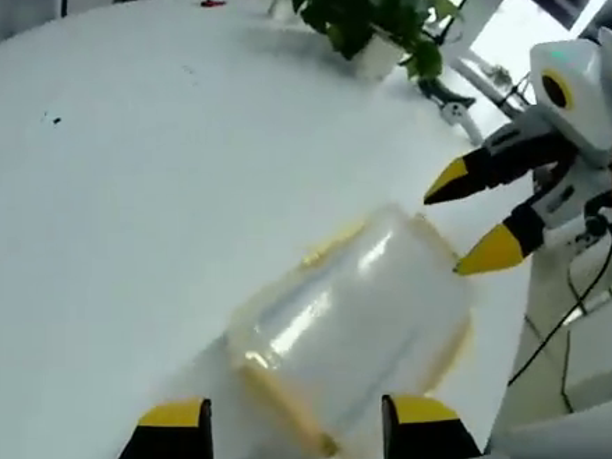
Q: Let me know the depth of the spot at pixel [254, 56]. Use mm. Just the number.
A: 474
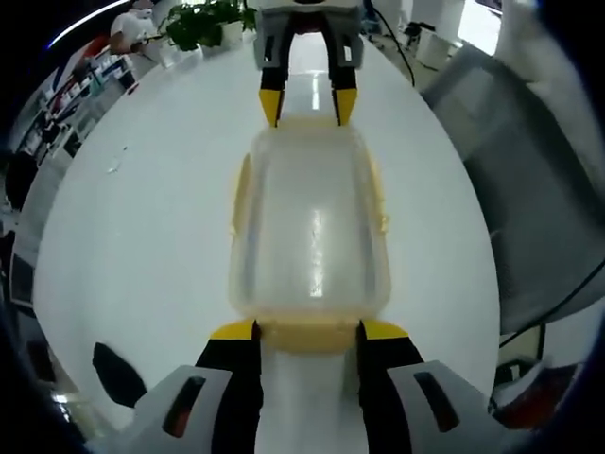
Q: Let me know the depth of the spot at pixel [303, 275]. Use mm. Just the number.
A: 145
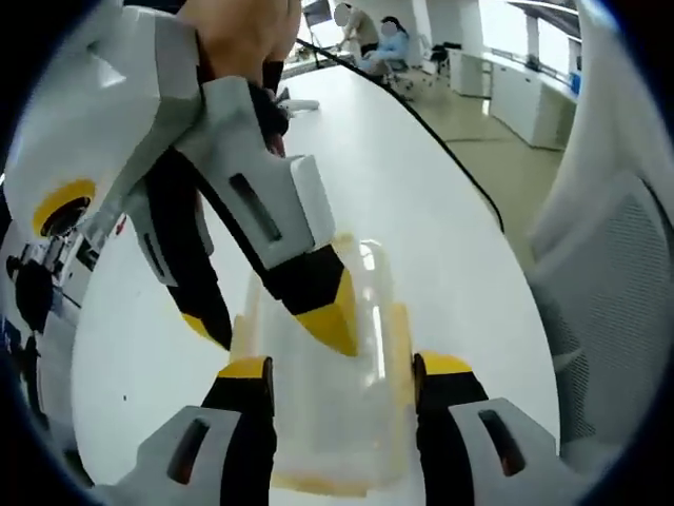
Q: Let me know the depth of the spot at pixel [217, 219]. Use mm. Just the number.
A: 344
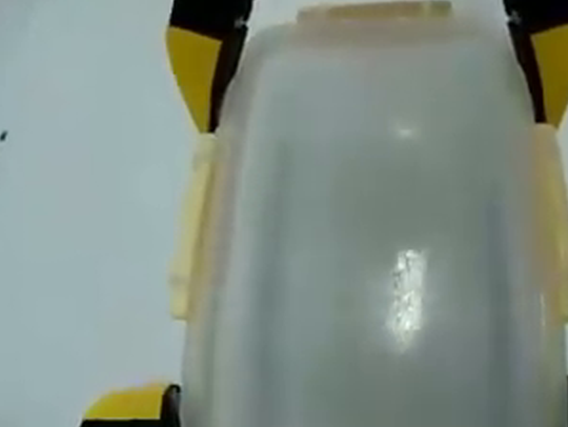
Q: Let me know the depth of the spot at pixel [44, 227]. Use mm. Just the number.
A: 250
